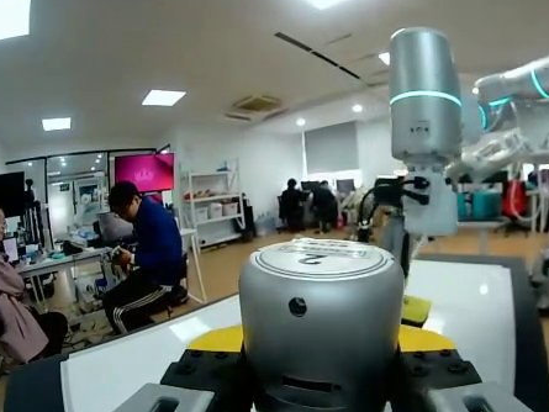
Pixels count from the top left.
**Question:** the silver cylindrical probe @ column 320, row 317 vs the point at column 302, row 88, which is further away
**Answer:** point at column 302, row 88

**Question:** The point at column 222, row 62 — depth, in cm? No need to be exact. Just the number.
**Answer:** 285

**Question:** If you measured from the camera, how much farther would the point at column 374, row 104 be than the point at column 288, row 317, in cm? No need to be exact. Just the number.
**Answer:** 441

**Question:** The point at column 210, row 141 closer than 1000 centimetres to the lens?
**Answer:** Yes.

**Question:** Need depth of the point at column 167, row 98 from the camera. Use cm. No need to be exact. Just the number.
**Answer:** 362

